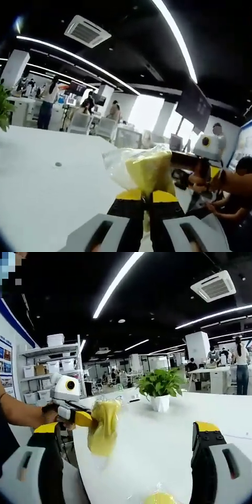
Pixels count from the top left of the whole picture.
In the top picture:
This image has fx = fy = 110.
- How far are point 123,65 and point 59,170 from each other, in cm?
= 362.0
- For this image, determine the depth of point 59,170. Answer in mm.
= 434
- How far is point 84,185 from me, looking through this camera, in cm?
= 41.3
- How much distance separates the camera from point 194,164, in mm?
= 250
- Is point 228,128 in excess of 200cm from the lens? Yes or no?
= yes
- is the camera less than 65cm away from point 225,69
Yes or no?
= no
